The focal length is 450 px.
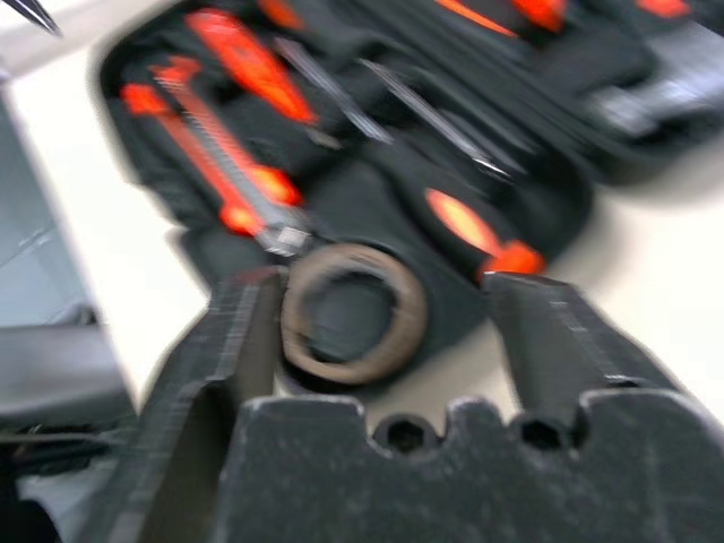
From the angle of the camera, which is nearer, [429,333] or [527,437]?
[527,437]

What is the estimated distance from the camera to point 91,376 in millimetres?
371

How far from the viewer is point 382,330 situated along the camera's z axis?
162mm

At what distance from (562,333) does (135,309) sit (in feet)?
0.60

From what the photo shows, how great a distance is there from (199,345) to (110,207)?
186mm

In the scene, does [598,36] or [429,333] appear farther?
[598,36]

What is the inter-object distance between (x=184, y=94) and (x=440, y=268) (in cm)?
15.9

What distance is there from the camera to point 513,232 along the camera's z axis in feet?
0.55

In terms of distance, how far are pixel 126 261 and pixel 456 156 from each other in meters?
0.16

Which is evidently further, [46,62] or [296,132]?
[46,62]

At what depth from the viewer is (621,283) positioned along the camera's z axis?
16.4cm

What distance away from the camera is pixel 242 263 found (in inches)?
7.05

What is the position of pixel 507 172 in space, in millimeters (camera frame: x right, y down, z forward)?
(60, -39, 181)

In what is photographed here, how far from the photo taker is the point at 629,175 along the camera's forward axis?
0.17 metres

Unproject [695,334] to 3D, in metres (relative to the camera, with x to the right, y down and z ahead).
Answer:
(0.115, 0.022, 0.153)

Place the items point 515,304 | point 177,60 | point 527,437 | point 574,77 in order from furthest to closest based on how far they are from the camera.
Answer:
point 177,60 → point 574,77 → point 515,304 → point 527,437

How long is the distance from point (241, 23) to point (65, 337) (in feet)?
0.98

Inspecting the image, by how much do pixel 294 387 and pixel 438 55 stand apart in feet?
0.51

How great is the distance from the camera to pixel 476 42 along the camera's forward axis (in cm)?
20.3

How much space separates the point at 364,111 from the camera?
20.3 cm

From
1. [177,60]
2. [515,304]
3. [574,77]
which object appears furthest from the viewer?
[177,60]

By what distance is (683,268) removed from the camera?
0.528 feet

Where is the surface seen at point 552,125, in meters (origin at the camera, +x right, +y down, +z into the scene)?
(0.077, -0.056, 0.177)
